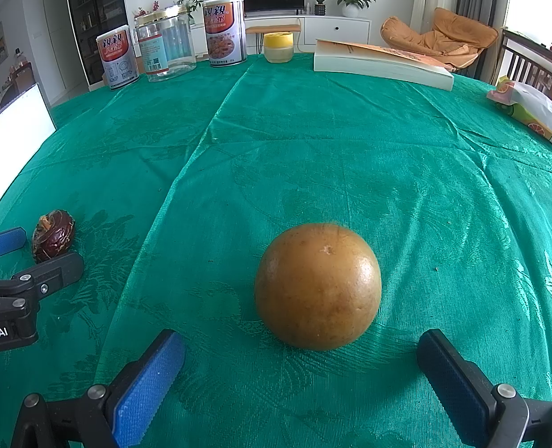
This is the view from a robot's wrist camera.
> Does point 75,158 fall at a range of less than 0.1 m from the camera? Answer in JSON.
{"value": false}
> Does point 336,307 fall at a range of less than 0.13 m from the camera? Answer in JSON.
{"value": true}
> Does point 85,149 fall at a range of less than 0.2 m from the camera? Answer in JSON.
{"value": false}
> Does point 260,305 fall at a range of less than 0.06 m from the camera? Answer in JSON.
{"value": false}
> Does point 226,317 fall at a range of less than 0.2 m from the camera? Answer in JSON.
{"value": true}
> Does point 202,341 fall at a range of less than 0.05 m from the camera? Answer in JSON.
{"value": false}
